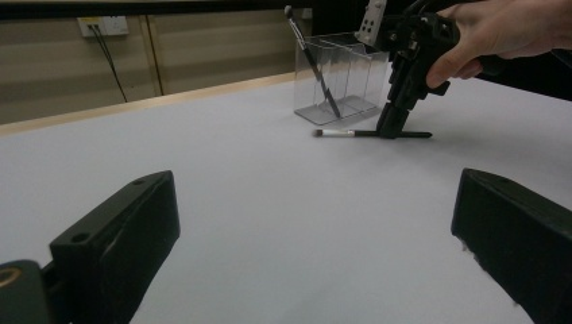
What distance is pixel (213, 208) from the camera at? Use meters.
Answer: Around 0.250 m.
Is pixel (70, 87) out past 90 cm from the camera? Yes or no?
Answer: yes
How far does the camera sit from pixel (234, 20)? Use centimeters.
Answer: 152.8 cm, roughly.
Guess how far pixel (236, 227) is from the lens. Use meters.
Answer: Roughly 0.233 m from the viewpoint.
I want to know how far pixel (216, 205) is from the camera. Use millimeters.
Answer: Its depth is about 253 mm.
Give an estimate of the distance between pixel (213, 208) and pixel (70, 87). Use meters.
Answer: Roughly 1.331 m.
